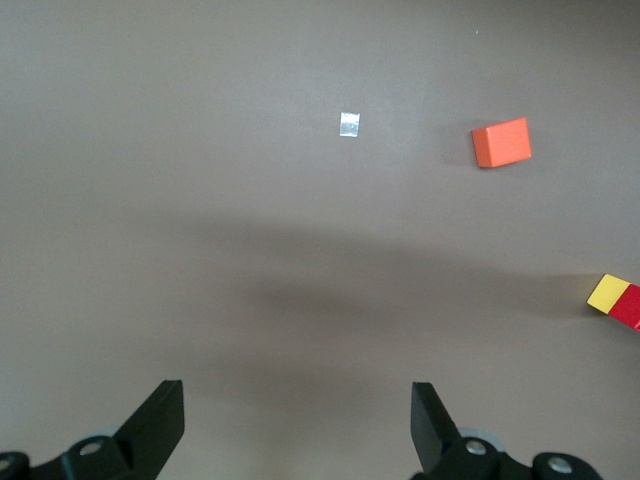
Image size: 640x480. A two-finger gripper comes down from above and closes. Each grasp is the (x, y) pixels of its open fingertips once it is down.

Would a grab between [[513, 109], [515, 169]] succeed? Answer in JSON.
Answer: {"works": true}

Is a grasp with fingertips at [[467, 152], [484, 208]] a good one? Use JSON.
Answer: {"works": false, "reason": "slips"}

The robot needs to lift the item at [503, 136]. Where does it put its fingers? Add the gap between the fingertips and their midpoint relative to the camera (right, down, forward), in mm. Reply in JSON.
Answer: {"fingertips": [[488, 114], [505, 172]], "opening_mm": 77, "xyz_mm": [224, -130, 498]}

